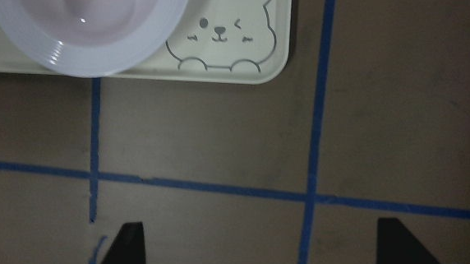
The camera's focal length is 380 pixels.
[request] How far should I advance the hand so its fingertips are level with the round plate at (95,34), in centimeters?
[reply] 27 centimeters
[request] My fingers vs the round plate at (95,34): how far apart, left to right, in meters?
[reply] Left by 0.16 meters
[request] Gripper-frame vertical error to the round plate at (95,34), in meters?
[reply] Up by 0.10 meters
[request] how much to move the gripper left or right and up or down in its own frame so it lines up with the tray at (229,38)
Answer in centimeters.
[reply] Left by 1 centimeter; up by 9 centimeters
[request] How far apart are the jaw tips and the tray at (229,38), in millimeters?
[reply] 269 millimeters
